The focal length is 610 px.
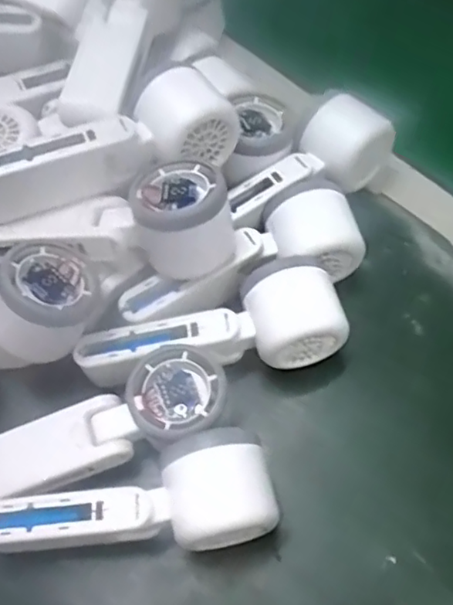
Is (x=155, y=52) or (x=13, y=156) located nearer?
(x=13, y=156)

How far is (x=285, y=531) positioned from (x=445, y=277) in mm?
207

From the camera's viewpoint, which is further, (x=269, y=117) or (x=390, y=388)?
(x=269, y=117)

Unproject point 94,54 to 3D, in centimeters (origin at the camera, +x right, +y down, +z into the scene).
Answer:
(-8.8, -16.4, 41.4)

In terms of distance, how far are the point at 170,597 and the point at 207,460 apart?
0.09 metres

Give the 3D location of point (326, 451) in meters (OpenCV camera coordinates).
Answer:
(0.063, 0.093, 0.380)

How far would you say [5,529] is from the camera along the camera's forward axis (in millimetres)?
325

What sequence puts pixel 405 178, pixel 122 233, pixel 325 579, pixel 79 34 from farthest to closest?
pixel 405 178 > pixel 79 34 > pixel 122 233 > pixel 325 579

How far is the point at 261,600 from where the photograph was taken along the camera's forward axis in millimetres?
338

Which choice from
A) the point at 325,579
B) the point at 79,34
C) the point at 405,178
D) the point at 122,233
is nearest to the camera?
the point at 325,579

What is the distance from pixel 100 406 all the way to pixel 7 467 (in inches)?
2.53

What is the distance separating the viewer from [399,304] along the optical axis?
16.74 inches

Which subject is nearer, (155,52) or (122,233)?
(122,233)

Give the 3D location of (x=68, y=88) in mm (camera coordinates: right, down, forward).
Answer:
(-102, -137, 399)

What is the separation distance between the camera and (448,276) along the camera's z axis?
1.410 feet

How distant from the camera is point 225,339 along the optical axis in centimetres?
37.4

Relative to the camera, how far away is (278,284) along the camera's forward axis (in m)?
0.38

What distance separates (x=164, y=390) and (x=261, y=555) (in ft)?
0.36

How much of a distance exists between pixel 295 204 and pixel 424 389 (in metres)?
0.15

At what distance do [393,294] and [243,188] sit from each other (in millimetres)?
128

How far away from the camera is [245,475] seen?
12.89 inches

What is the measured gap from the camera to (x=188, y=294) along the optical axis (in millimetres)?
400

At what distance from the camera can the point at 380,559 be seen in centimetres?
34.6
